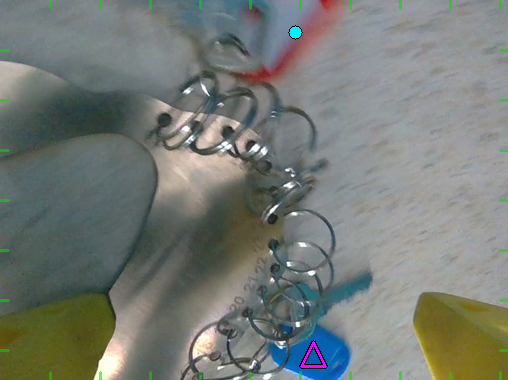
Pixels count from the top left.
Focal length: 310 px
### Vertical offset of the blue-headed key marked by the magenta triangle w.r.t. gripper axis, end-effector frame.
down: 5.2 centimeters

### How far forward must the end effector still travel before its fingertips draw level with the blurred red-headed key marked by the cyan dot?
4.6 centimeters

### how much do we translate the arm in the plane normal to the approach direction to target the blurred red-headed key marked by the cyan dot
right: 1.2 centimeters; up: 7.5 centimeters

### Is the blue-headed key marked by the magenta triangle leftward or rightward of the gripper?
right

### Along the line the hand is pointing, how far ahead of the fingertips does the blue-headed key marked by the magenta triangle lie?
2.3 centimeters

